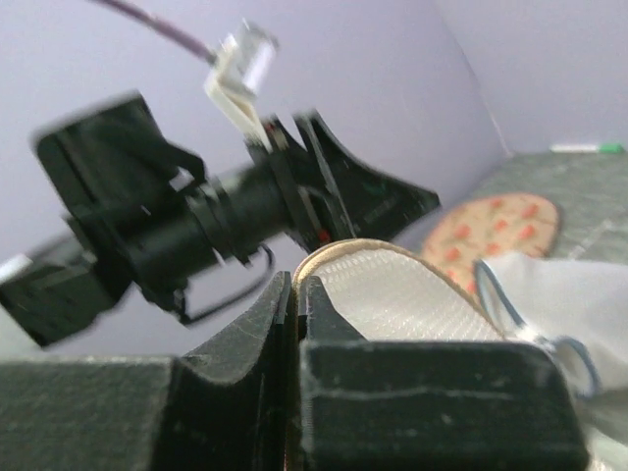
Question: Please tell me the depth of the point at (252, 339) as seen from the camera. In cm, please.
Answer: That's 8.9 cm.

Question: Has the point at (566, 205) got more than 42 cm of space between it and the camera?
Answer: yes

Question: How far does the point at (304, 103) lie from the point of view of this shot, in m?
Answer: Close to 0.687 m.

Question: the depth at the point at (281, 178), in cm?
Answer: 27.0 cm, roughly.

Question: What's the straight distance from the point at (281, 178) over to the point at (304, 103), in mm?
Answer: It's about 454 mm.

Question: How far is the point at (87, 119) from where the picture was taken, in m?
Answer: Its depth is about 0.240 m.

